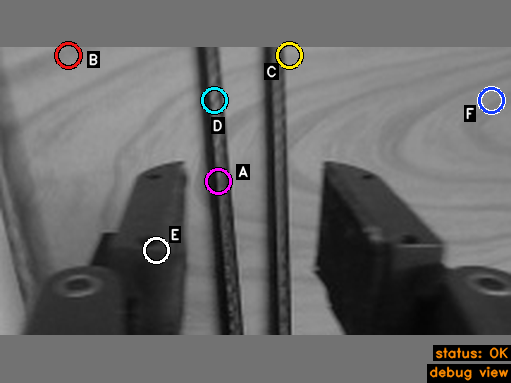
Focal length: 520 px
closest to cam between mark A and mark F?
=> mark A
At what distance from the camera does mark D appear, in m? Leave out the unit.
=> 0.159
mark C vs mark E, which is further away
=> mark C
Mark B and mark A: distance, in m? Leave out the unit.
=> 0.055
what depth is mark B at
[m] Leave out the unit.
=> 0.142
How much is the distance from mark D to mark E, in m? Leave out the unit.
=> 0.090
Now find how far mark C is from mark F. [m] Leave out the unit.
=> 0.099
